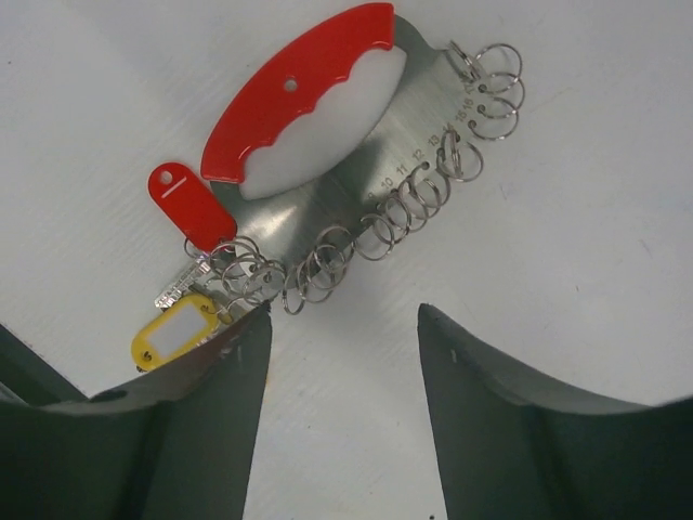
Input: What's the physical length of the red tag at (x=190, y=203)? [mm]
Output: 45 mm
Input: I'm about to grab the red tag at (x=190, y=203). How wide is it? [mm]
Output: 23 mm
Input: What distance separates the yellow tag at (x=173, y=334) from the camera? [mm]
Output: 208 mm
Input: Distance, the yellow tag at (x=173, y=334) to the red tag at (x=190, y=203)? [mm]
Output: 65 mm
